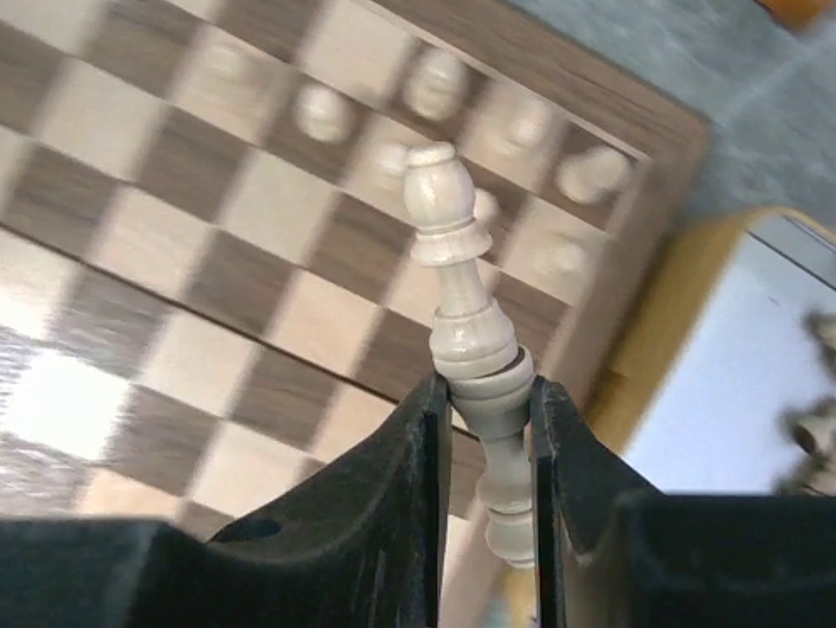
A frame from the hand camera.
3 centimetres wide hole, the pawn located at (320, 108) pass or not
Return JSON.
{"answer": true}

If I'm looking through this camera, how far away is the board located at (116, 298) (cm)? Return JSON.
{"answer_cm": 23.8}

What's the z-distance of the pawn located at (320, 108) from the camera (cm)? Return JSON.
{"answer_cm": 24.2}

